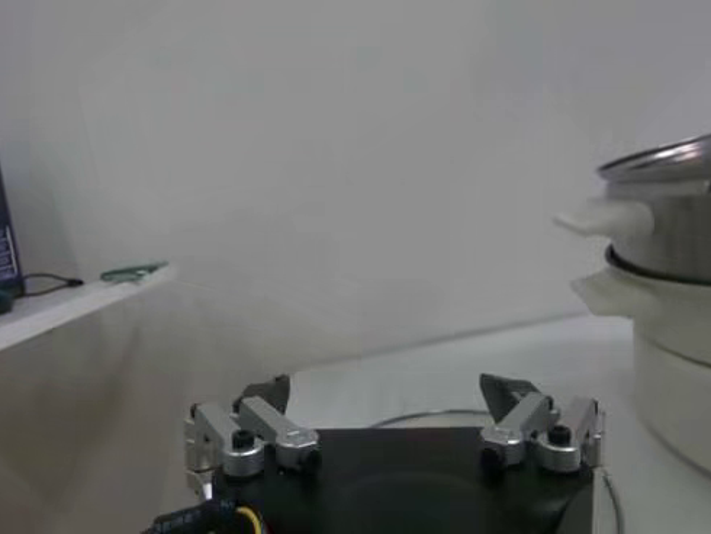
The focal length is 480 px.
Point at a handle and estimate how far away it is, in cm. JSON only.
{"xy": [620, 219], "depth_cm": 31.6}
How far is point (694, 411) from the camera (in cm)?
31.8
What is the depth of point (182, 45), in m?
0.68
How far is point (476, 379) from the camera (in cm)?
56.7
